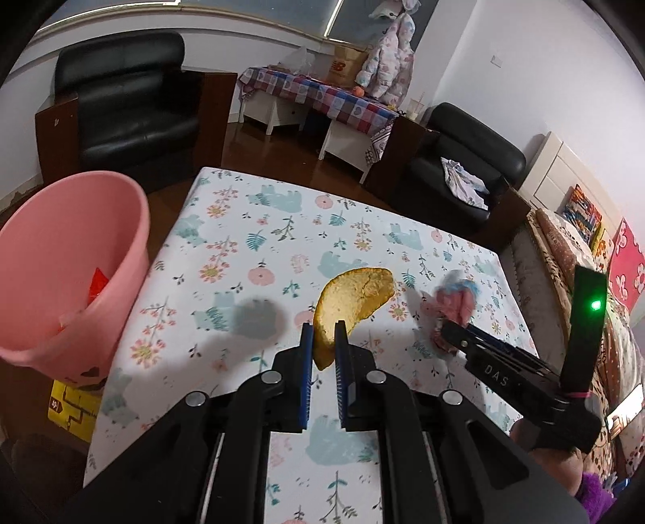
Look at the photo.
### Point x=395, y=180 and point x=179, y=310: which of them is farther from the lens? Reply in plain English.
Looks like point x=395, y=180.

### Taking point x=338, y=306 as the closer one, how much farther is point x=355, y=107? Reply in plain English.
by 1.145 m

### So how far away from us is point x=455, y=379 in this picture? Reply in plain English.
It's roughly 0.204 m from the lens.

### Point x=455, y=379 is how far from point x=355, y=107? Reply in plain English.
Best guess: 1.516 m.

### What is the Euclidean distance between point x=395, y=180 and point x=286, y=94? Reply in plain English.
That's roughly 0.997 m.

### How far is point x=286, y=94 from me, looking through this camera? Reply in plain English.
Roughly 1.456 m from the viewpoint.

